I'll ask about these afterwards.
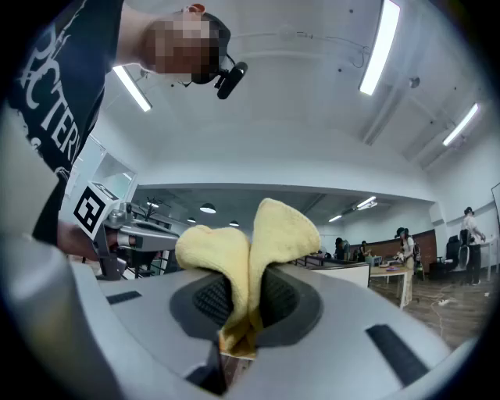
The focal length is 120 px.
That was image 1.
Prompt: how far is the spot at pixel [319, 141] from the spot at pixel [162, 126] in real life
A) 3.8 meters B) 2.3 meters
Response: A

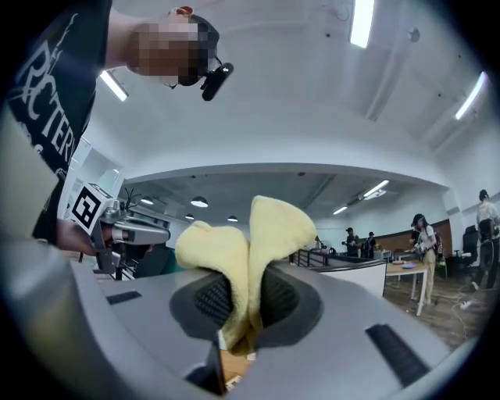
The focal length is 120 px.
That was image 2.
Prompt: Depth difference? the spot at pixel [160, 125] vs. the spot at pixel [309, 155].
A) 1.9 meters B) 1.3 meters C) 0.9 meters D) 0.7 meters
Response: C

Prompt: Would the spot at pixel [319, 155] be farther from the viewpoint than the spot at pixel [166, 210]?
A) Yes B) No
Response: B

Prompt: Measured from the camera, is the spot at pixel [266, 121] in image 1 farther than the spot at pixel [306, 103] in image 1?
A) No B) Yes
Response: B

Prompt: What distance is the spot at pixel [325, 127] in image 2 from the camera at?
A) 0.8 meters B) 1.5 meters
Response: B

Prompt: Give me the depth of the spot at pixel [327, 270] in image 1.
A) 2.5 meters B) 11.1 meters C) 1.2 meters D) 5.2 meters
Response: C

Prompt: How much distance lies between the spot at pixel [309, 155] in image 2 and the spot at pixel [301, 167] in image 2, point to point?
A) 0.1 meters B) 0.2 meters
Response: B

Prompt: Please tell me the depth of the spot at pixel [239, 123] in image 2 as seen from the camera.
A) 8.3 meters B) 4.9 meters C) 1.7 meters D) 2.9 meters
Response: C

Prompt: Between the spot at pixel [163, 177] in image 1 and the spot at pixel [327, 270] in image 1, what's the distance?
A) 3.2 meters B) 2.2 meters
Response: A

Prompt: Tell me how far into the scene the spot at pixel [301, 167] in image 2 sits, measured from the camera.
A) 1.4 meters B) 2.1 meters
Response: A

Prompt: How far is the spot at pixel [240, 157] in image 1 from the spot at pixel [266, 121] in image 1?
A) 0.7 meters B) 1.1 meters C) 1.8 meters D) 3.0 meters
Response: B

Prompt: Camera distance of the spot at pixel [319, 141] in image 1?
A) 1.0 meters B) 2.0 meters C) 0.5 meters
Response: B

